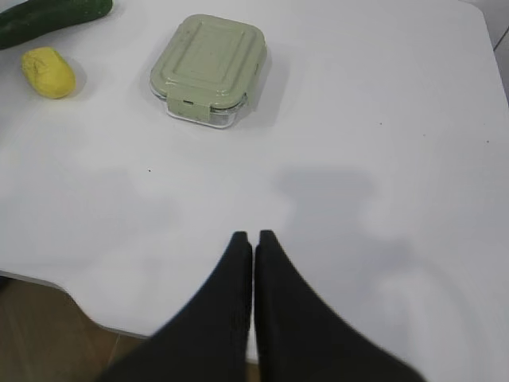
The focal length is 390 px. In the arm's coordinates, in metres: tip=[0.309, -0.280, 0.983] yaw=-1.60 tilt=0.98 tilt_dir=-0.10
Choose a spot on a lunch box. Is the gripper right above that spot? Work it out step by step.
Lunch box: at (207, 67)
Where the gripper would land: (220, 358)
Offset right in the picture ~ -0.023 m
Offset up in the picture ~ 0.277 m
Picture right, in the arm's axes = (cos(yaw), sin(yaw)) = (cos(-1.60), sin(-1.60)) = (-0.029, -1.000)
Picture up, in the arm's axes = (-sin(yaw), cos(yaw)) = (1.000, -0.029)
Move = offset right * picture right + offset up * picture up = -0.023 * (-0.029, -1.000) + 0.277 * (1.000, -0.029) = (0.278, 0.015) m
New position = tip + move = (0.309, -0.280) + (0.278, 0.015) = (0.587, -0.265) m
Length of the move = sqrt(0.278**2 + 0.015**2) = 0.278 m
Lined up (within 0.02 m)? 0.278 >= 0.02, so no
